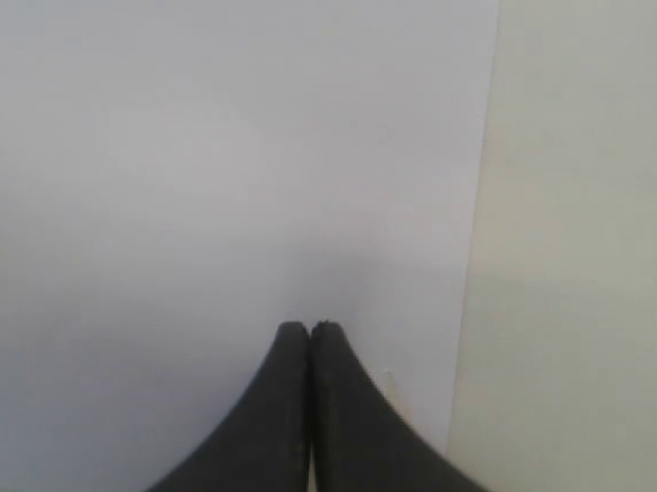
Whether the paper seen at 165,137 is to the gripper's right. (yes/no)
no

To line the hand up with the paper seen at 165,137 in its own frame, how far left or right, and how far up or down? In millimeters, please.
It's 38 mm to the left and 39 mm up in the gripper's frame.

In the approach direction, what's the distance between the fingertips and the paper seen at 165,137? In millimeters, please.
The paper seen at 165,137 is 46 mm ahead.

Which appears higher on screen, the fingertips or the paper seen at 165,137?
The paper seen at 165,137 is higher in the photo.

